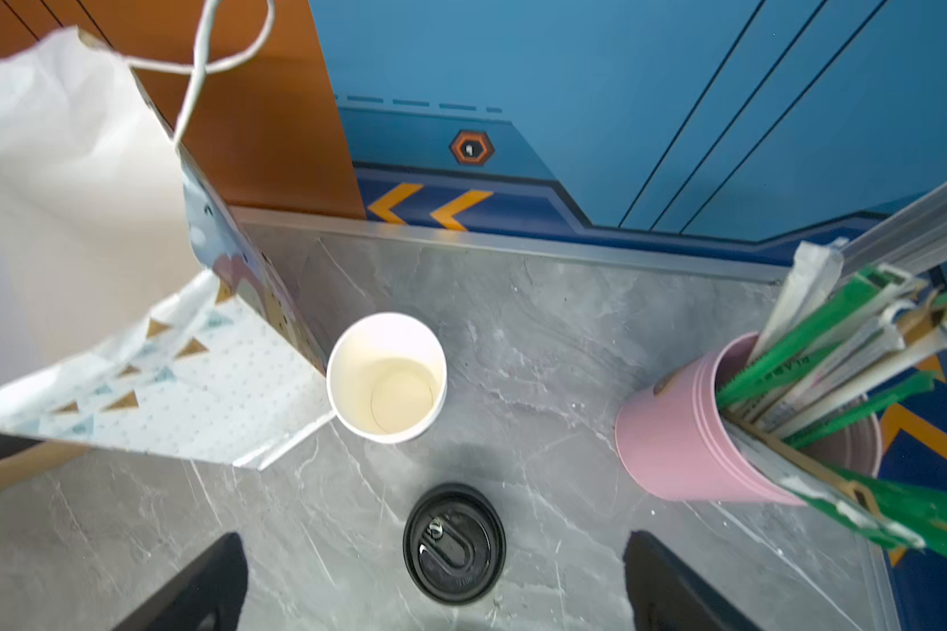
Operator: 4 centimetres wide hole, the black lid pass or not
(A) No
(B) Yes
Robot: A
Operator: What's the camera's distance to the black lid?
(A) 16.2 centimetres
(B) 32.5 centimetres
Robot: B
